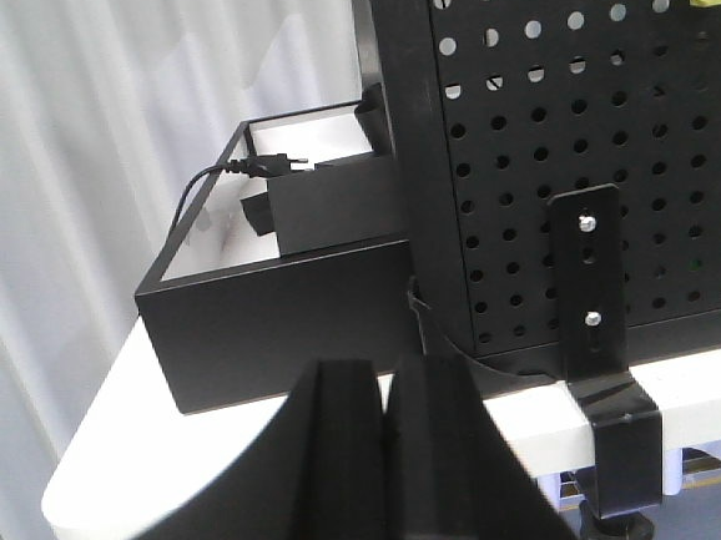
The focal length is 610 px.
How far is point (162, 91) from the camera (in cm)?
93.8
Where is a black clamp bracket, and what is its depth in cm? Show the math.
Location: (621, 485)
Edge pixels: (586, 190), (627, 515)
Size in pixels = sqrt((627 - 586)**2 + (515 - 190)**2) = 328 px
True size ~ 14.9 cm
Distance = focal length * true size / size in pixels = 610 * 14.9 / 328 = 27.7 cm
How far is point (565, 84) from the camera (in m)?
0.241
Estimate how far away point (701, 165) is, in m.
0.258
